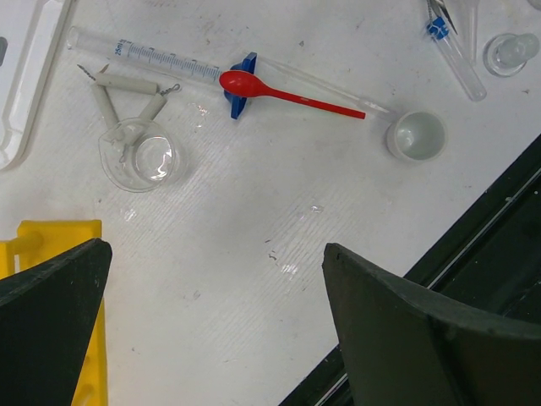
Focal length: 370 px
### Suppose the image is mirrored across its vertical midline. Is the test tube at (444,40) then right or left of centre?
Left

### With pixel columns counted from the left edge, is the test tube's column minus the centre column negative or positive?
Positive

